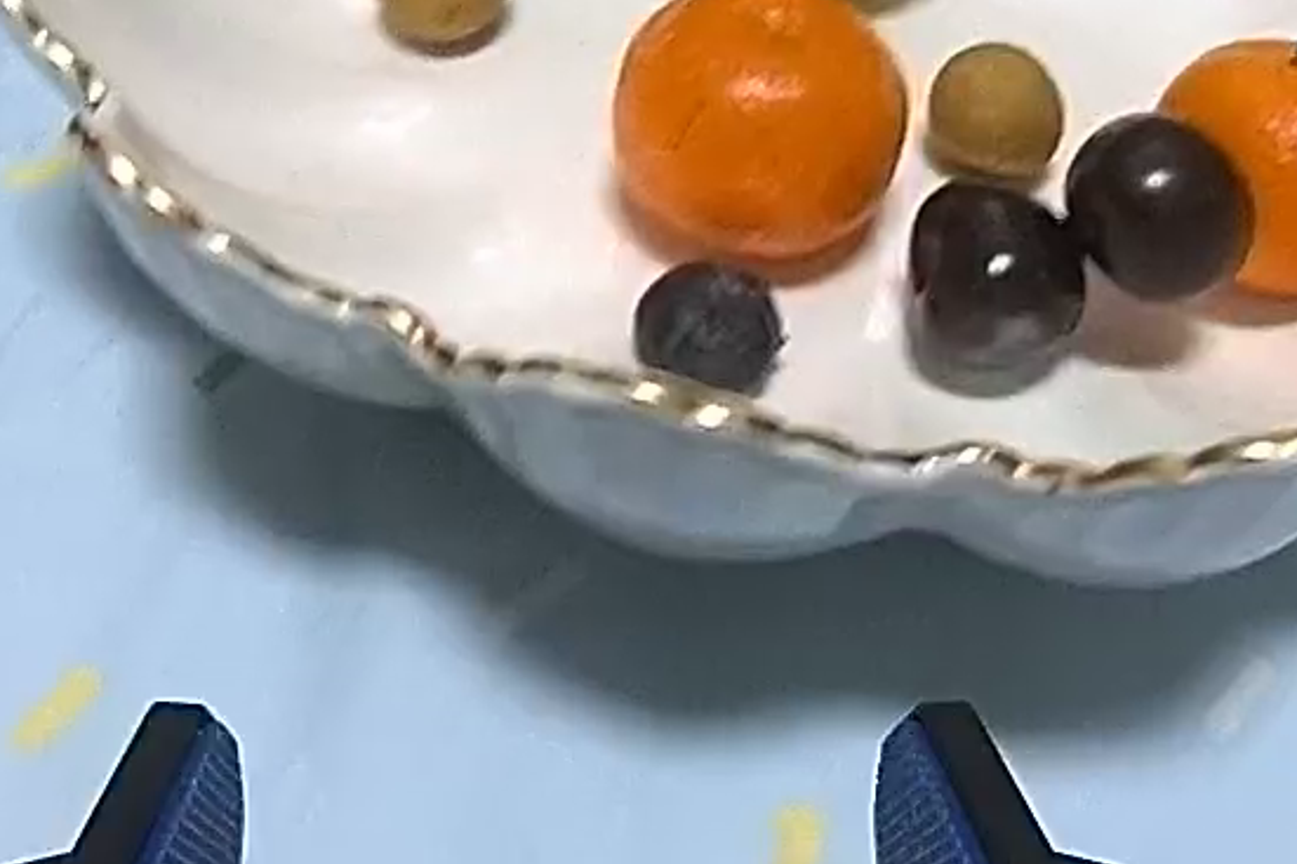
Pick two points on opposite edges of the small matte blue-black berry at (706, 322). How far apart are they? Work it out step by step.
Physical span ~ 2.1 cm
Endpoints: (638, 301), (779, 346)
Apparent span = sqrt((779 - 638)**2 + (346 - 301)**2) = 148 px
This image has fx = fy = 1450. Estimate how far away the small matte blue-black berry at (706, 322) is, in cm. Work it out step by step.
Distance = focal length * physical span / apparent span = 1450 * 2.1 / 148 = 20.6 cm
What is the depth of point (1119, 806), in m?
0.167
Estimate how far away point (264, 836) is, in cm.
16.7
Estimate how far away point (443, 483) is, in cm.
20.4
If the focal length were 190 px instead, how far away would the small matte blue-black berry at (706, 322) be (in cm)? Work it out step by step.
Distance = focal length * physical span / apparent span = 190 * 2.1 / 148 = 2.7 cm
